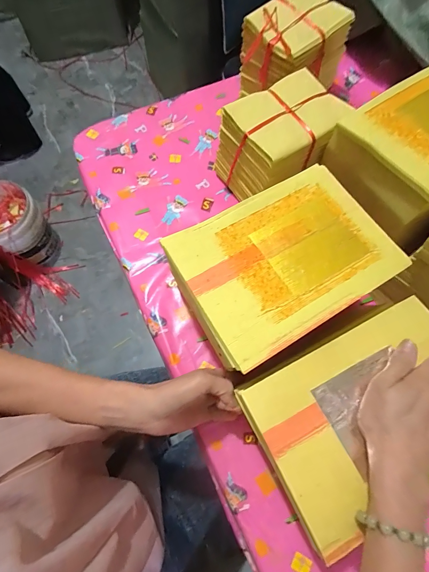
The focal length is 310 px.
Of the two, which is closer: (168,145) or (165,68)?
(168,145)

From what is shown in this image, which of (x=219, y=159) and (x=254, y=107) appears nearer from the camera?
(x=254, y=107)

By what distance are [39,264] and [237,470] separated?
3.984 feet

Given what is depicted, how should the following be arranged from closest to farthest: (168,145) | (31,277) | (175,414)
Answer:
1. (175,414)
2. (168,145)
3. (31,277)

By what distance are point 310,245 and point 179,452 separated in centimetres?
47.5

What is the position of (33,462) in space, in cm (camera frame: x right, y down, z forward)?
(-12.7, 12.5, 22.1)

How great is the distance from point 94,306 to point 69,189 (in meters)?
0.611

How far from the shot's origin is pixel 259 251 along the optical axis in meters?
0.349

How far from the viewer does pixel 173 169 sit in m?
0.579

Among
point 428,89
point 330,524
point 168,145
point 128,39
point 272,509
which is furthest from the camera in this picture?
point 128,39

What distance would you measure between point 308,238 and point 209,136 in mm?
363

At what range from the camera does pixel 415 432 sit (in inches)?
10.73

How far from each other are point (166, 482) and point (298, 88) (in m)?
0.668

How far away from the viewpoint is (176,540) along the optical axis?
49.0 centimetres

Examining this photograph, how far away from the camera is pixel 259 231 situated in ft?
1.183

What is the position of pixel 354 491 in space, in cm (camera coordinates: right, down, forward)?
(12.6, 18.5, 28.2)

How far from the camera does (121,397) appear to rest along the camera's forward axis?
0.328 metres

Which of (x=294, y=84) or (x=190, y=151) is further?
(x=190, y=151)

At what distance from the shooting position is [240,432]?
0.419 metres

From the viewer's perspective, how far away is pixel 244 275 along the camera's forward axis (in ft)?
1.110

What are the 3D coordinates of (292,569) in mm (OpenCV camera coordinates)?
(90, 330, 365)

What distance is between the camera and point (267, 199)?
1.231 feet

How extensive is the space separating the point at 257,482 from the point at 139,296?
0.306 metres
